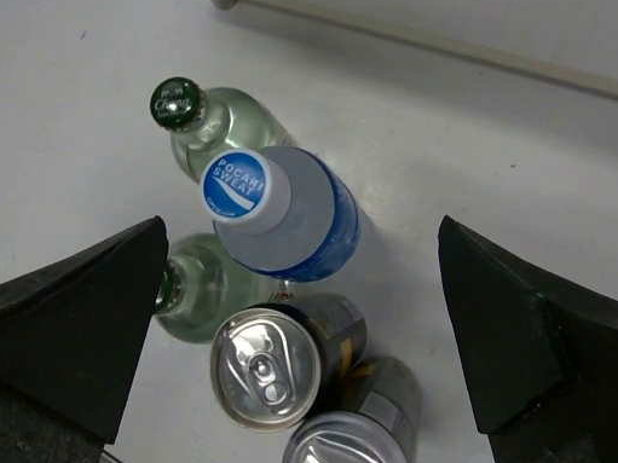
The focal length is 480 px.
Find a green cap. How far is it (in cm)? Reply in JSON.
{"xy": [177, 99], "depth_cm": 23.2}
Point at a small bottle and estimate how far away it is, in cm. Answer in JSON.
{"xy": [206, 287], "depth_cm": 24.4}
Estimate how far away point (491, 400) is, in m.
0.103
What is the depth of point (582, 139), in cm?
34.5
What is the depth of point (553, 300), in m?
0.083
